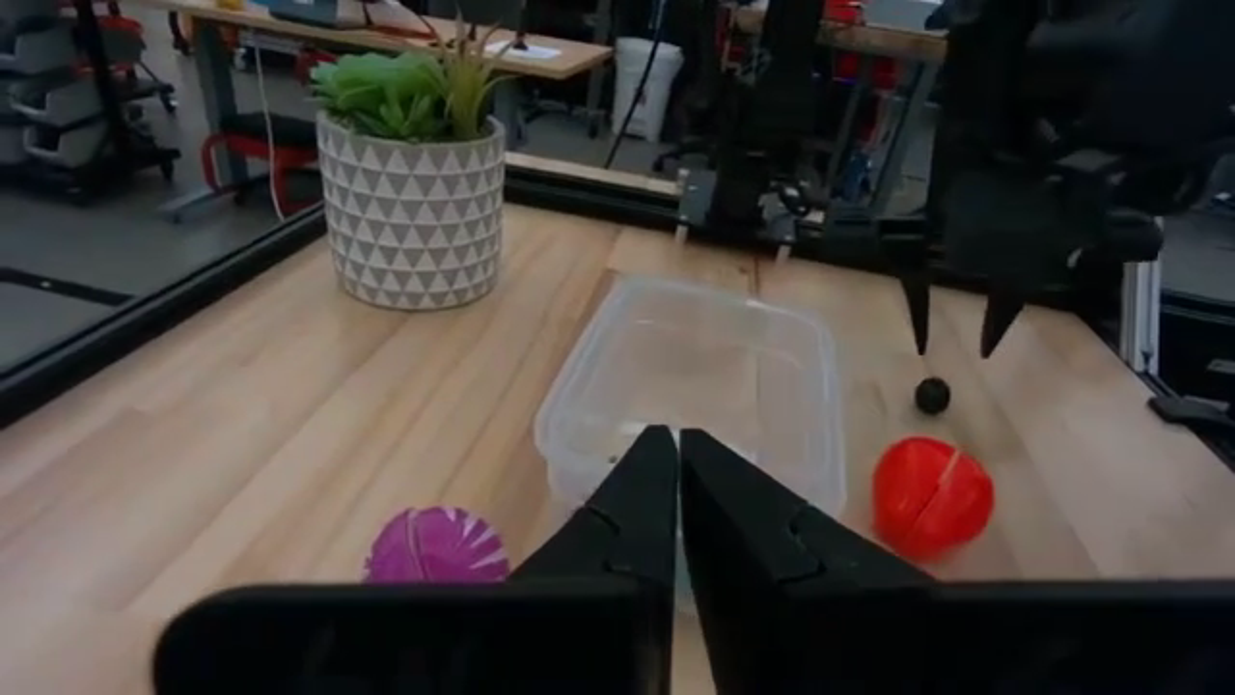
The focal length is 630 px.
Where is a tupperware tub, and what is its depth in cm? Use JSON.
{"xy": [701, 358], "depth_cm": 39.8}
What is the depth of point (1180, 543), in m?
0.370
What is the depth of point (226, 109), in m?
2.747
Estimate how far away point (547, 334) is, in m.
0.475
